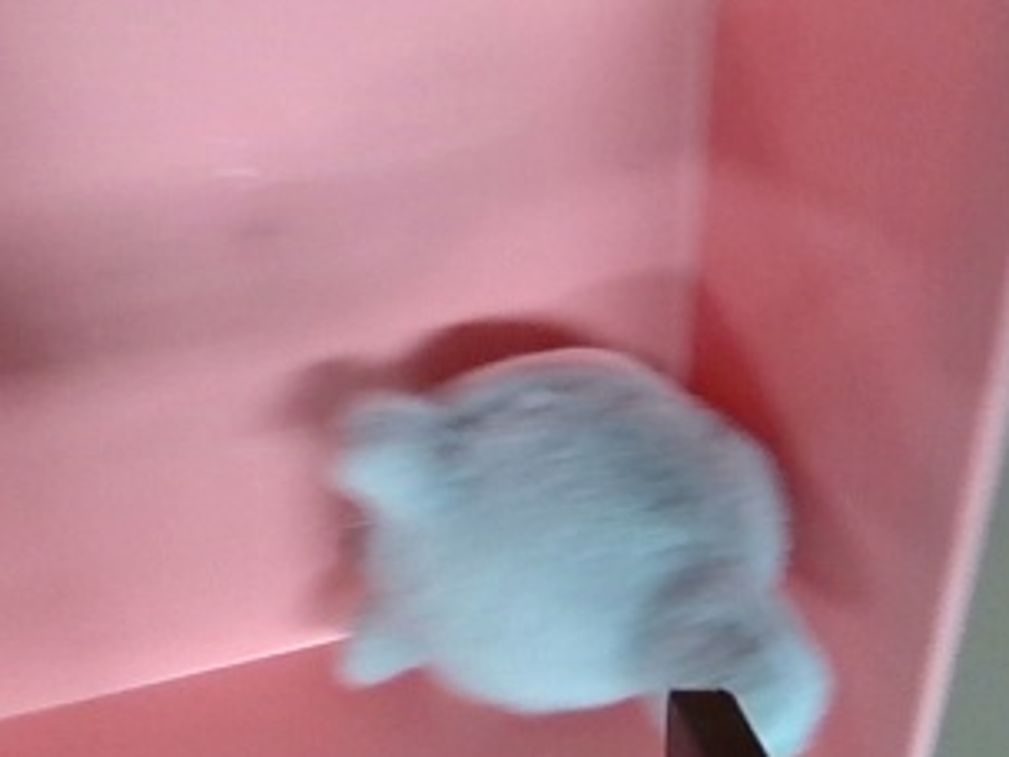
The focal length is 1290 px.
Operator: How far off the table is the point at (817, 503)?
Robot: Its height is 55 millimeters.
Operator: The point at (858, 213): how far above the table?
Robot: Its height is 55 millimeters.
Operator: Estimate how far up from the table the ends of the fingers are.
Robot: The drop is 132 millimeters.
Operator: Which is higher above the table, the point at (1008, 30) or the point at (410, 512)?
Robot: The point at (1008, 30) is higher.
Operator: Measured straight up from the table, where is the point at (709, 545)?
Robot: It's 71 millimeters up.
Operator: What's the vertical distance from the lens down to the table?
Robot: It's 245 millimeters up.
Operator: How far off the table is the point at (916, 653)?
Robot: It's 92 millimeters up.
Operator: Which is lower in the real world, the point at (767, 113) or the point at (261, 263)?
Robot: The point at (261, 263) is lower.
